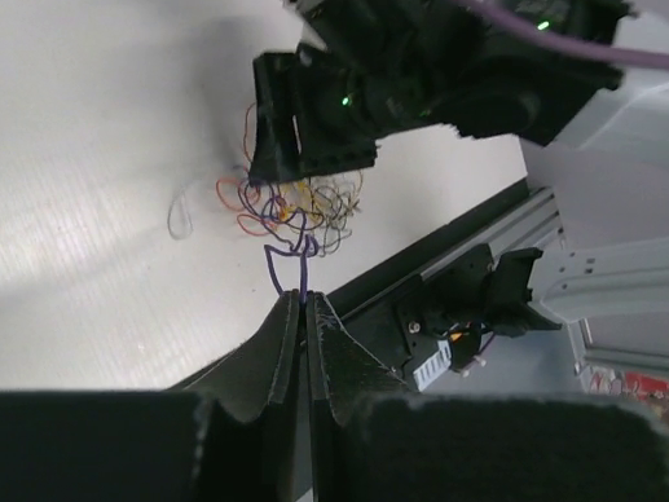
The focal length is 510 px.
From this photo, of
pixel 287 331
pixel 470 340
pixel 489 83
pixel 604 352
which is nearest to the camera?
pixel 287 331

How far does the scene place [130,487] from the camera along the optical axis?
0.029 m

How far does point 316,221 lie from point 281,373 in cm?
44.6

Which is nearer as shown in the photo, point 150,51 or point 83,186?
point 83,186

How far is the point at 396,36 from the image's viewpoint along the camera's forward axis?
28.3cm

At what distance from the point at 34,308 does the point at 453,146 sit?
526 mm

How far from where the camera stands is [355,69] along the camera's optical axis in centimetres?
30.9

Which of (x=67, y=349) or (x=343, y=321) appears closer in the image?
(x=67, y=349)

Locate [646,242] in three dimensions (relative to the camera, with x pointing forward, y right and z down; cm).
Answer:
(43.3, 26.0, -0.7)

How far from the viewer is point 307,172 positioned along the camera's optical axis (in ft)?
1.309

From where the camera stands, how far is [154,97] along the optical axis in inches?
16.57

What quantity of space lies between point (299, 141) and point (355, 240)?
194 millimetres

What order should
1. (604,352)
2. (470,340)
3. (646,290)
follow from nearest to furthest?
(646,290) → (470,340) → (604,352)

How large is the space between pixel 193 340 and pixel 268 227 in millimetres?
129

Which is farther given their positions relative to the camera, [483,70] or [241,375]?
[483,70]

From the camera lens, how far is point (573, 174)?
0.806m

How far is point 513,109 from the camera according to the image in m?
0.273

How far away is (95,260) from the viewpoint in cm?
38.7

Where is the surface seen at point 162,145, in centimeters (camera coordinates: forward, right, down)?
(42.5, -14.7, -9.0)

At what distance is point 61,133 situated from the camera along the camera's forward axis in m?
0.374

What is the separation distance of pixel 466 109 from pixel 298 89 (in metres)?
0.140

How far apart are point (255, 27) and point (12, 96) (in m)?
0.233

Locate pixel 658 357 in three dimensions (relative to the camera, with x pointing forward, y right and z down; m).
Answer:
(0.819, 0.507, 0.167)
